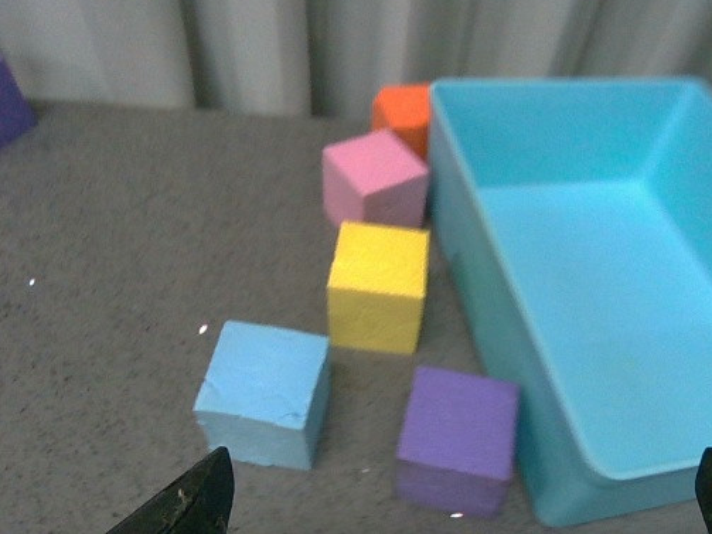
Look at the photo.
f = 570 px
To come at the free block at (263, 390) from its side facing the gripper, should you approach it from its left or right, in the camera's view?
Right
Would a sideways shift to the camera's right take the gripper toward or away from the free block at (263, 390)?
Away from
